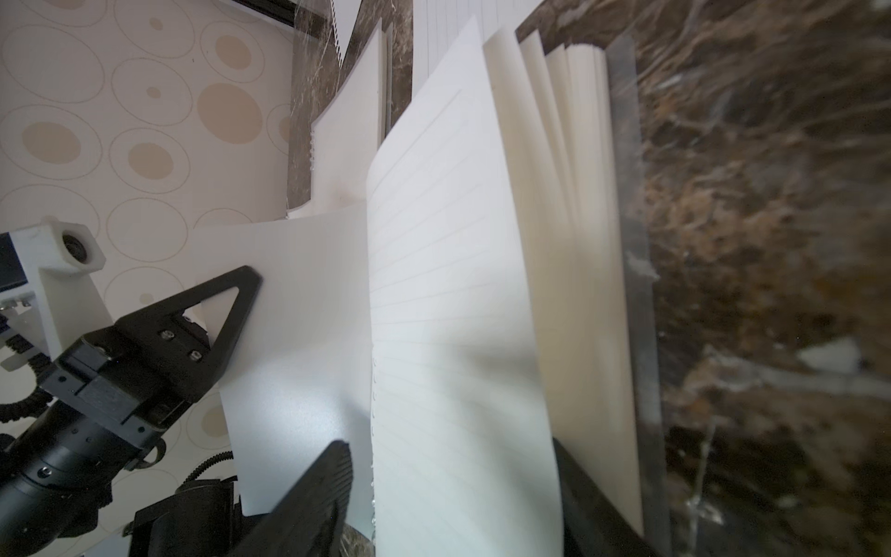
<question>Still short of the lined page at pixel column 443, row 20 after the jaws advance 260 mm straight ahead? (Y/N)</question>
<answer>N</answer>
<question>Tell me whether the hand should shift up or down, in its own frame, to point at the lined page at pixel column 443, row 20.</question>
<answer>up</answer>
